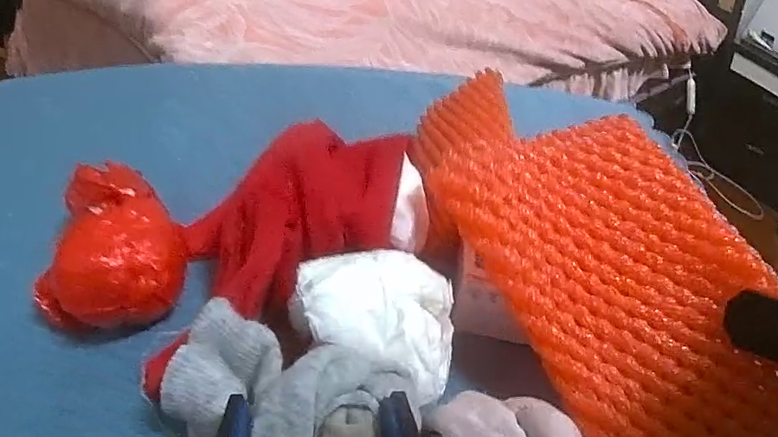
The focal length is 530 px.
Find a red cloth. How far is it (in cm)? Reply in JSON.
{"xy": [318, 195], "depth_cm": 17.6}
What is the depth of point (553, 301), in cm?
15.8
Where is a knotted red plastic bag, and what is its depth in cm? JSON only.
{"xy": [116, 269], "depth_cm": 16.9}
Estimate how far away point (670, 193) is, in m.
0.158
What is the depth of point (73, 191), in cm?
20.6
